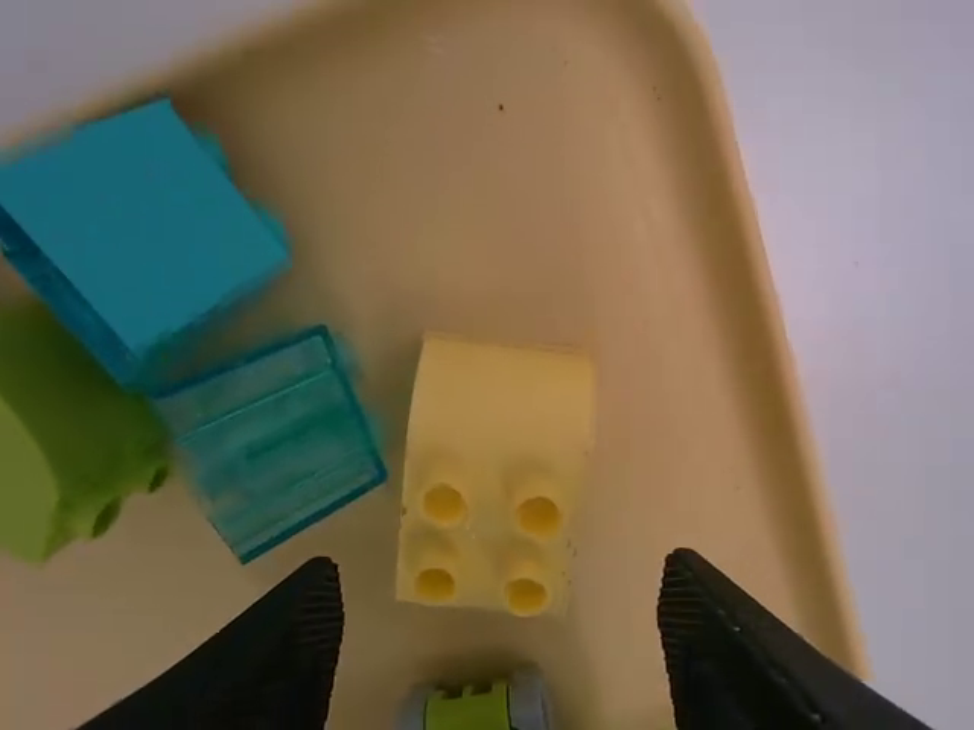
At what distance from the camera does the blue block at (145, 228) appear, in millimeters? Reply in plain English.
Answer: The depth of the blue block at (145, 228) is 89 mm.
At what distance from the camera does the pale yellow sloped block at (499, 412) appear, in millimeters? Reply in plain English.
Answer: The depth of the pale yellow sloped block at (499, 412) is 104 mm.
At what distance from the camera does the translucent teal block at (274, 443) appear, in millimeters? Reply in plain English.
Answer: The depth of the translucent teal block at (274, 443) is 106 mm.
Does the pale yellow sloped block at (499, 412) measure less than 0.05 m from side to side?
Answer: yes
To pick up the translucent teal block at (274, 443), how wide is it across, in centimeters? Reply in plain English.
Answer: The translucent teal block at (274, 443) measures 3.2 cm across.
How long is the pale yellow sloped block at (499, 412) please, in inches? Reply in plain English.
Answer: Measured end to end, the pale yellow sloped block at (499, 412) is approximately 1.9 in.
